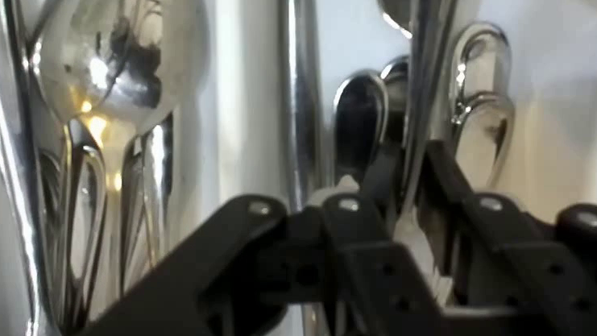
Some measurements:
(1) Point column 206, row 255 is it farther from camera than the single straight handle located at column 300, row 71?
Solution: No
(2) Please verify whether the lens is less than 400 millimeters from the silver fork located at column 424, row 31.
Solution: Yes
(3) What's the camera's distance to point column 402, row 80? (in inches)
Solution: 7.2 inches
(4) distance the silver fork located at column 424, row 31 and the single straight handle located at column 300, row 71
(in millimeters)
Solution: 43 millimeters
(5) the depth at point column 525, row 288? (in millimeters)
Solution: 96 millimeters
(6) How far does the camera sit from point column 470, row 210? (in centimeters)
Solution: 12.7 centimeters
